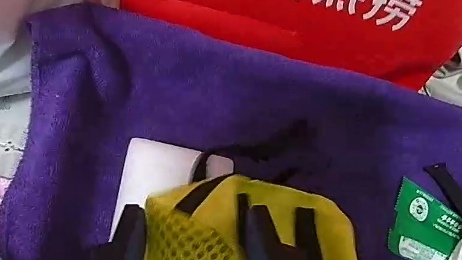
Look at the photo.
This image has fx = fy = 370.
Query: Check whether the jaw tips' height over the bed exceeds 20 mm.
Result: Yes
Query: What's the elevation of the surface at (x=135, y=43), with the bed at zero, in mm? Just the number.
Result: 27
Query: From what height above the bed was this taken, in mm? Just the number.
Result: 184
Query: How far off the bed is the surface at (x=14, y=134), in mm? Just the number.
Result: 0
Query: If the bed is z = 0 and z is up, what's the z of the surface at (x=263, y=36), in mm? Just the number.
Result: 35
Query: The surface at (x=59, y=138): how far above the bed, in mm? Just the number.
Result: 30
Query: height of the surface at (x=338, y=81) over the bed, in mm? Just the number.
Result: 26
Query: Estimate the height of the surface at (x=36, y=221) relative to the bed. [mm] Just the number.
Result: 35
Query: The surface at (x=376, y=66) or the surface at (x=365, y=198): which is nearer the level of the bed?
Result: surface at (x=365, y=198)
